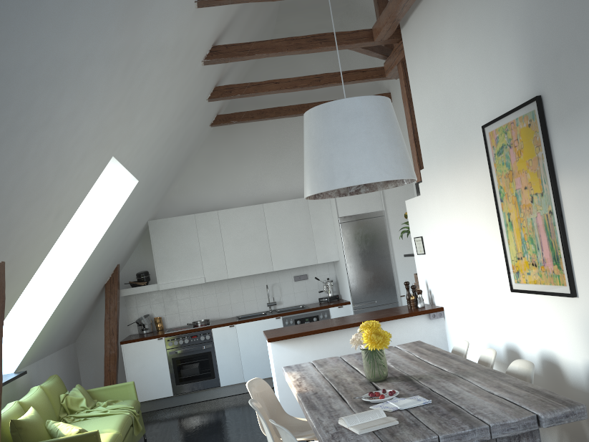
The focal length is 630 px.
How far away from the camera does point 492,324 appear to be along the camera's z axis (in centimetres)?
485

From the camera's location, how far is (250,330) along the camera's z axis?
8.03 meters

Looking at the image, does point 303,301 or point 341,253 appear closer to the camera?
point 341,253

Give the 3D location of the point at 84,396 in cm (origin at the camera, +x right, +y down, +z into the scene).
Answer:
(-205, 172, 625)

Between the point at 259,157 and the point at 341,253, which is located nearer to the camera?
the point at 341,253

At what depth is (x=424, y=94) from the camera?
5581 millimetres

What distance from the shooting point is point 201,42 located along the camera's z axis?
5.41m

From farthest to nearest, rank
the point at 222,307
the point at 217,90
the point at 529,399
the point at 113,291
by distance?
the point at 222,307 → the point at 113,291 → the point at 217,90 → the point at 529,399

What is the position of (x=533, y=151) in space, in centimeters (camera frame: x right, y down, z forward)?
(144, -42, 378)

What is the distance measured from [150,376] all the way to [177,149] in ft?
9.26

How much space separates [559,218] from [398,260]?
4728 millimetres

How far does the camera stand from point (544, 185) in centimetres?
370

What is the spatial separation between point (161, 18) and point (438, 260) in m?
3.27

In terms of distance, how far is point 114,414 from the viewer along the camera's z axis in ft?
19.4

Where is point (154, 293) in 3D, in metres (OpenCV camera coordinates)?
(-1.90, 0.98, 8.66)

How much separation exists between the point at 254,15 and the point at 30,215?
3892mm

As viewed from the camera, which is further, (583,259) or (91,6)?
(583,259)

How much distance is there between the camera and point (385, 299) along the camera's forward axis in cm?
821

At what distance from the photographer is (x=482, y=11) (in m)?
4.25

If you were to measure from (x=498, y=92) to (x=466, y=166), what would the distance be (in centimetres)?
83

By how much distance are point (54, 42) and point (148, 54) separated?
54.9 inches

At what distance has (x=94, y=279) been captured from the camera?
280 inches

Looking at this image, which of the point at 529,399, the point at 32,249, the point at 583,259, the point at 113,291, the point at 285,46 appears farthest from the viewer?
the point at 113,291
